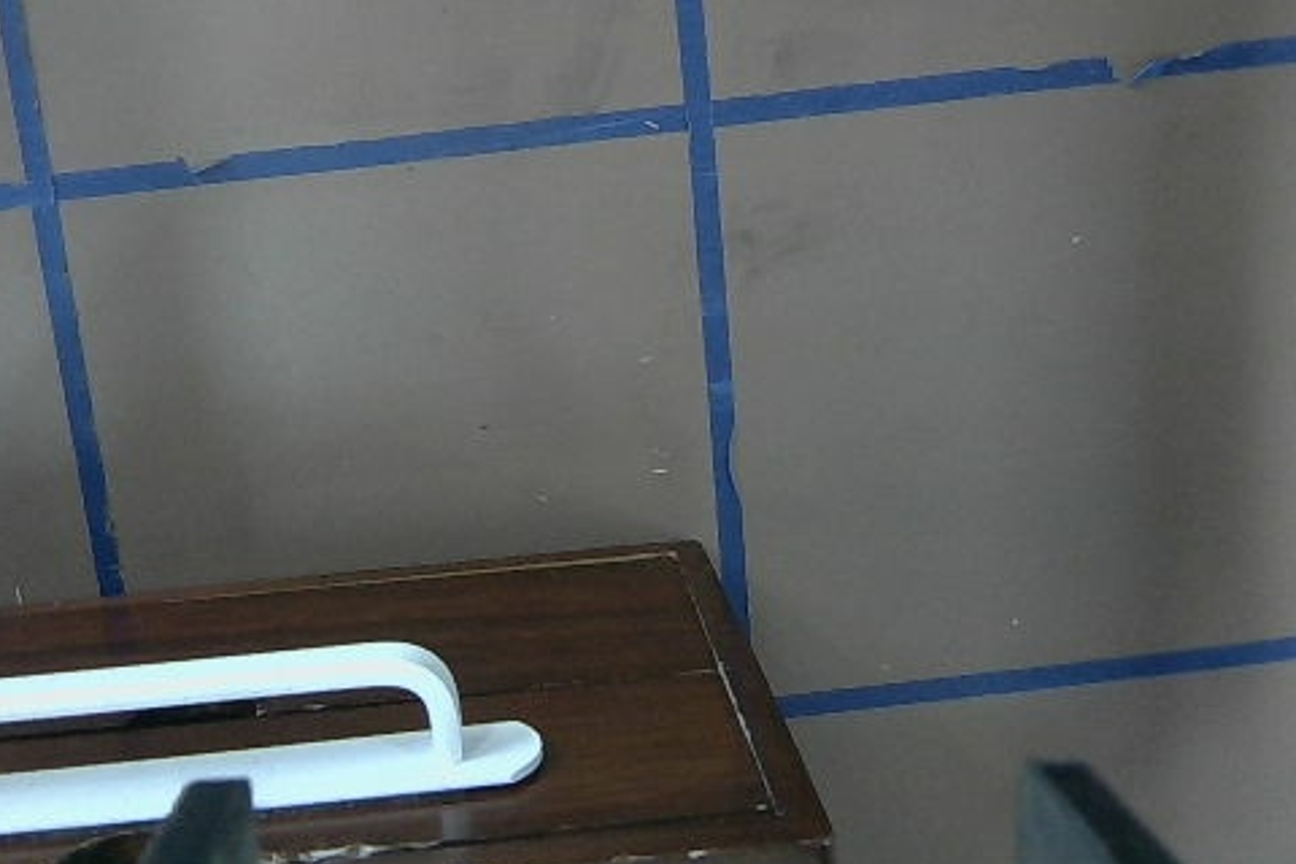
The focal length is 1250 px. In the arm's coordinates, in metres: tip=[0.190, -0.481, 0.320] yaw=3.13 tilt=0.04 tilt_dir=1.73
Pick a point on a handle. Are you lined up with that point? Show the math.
Handle: at (152, 692)
Going straight down, the gripper lands at: (562, 378)
Offset right in the picture ≈ -0.111 m
Offset up in the picture ≈ -0.053 m
Picture right, in the arm's axes = (cos(yaw), sin(yaw)) = (cos(3.13), sin(3.13)) = (-1.000, 0.012)
Picture up, in the arm's axes = (-sin(yaw), cos(yaw)) = (-0.012, -1.000)
Move = offset right × picture right + offset up × picture up = -0.111 × (-1.000, 0.012) + (-0.053) × (-0.012, -1.000) = (0.112, 0.052) m
Target = tip + move = (0.190, -0.481) + (0.112, 0.052) = (0.302, -0.429) m
Length of the move = √(0.112² + 0.052²) = 0.123 m
Lined up (within 0.02 m)? 0.123 ≥ 0.02, so no
